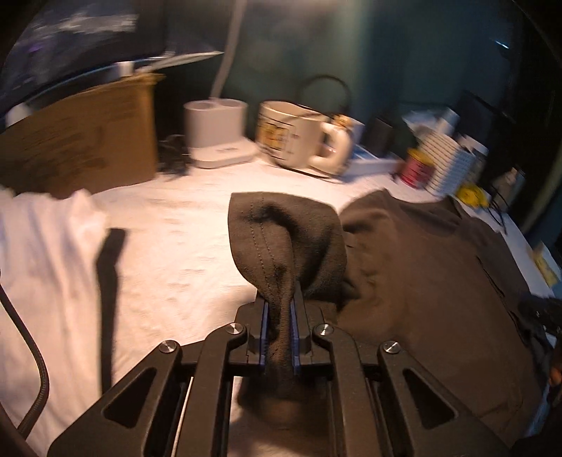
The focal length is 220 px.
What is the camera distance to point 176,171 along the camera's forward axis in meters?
0.25

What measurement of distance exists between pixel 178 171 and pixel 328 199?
200 mm

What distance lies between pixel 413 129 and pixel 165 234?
438 millimetres

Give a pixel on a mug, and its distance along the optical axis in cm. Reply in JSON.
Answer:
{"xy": [299, 141], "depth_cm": 27.8}

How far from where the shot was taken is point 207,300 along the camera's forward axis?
151mm

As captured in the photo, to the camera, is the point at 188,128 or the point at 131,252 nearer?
the point at 131,252

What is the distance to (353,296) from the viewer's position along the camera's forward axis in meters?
0.15

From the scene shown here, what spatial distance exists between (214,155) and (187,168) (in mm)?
42

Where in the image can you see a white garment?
(42,239)

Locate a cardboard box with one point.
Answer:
(81, 141)

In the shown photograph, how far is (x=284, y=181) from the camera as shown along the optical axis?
27.9 centimetres

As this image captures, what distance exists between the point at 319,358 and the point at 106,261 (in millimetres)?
177

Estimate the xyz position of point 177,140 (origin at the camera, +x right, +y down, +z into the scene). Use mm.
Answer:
(-144, -132, 260)

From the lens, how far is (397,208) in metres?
0.27

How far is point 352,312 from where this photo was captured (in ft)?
0.46

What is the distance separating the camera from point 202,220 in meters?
0.20

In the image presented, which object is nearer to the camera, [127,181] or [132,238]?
[132,238]

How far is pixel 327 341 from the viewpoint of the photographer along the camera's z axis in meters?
0.07

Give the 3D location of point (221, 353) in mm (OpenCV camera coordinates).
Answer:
(-19, 40, 62)

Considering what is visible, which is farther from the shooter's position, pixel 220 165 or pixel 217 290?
pixel 220 165
